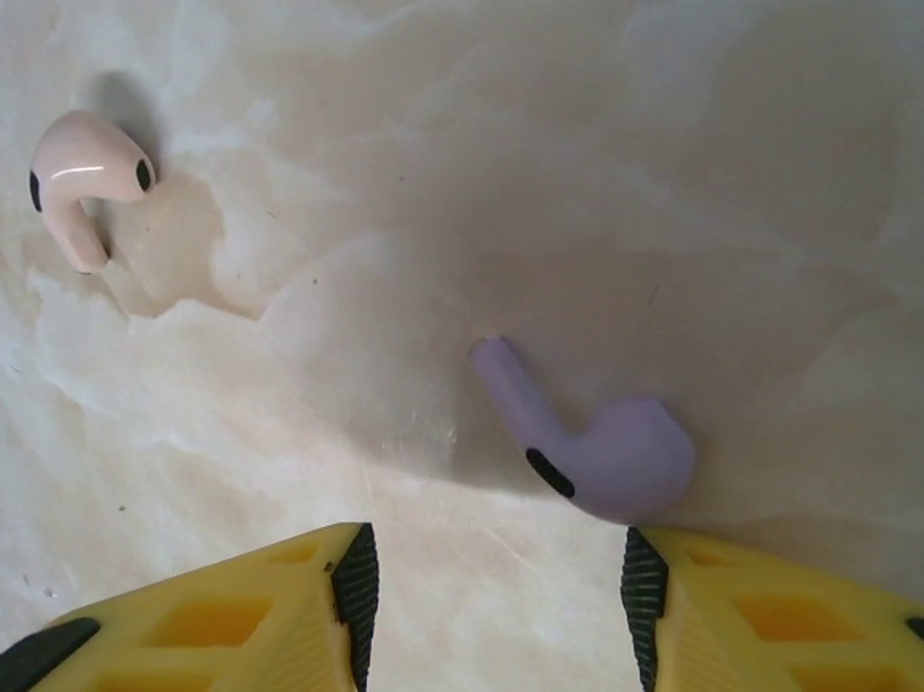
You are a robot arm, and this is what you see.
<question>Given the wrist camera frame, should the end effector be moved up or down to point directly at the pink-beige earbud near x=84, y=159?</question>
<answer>Up</answer>
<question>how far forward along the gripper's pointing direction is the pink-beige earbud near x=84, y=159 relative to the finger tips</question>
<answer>3.1 cm</answer>
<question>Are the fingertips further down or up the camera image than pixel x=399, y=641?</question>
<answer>Up</answer>
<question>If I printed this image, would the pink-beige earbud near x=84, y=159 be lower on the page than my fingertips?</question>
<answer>No</answer>
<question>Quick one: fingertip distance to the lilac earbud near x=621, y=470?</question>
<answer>2.3 cm</answer>
